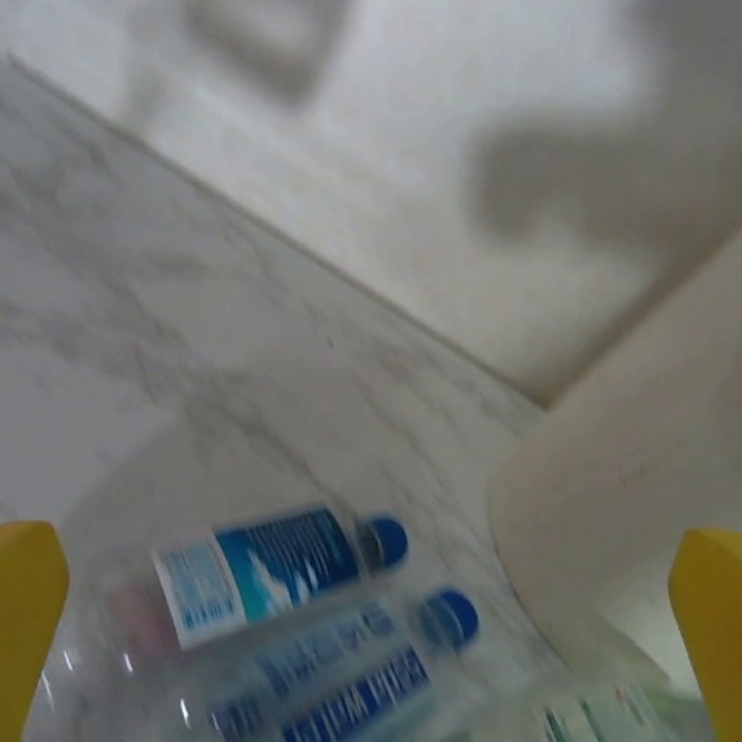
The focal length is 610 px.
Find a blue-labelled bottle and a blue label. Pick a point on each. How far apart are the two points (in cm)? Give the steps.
Blue-labelled bottle: at (360, 673), depth ~ 24.6 cm
Blue label: at (286, 560), depth ~ 26.3 cm
Offset in the image plane ~ 5.2 cm
Depth offset = 26.3 - 24.6 = 1.7 cm
Distance = sqrt(offset in the image plane**2 + depth offset**2) = sqrt(5.2**2 + 1.7**2) = 5.5 cm
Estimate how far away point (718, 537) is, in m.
0.085
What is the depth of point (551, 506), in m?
0.390
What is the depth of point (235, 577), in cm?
24.6
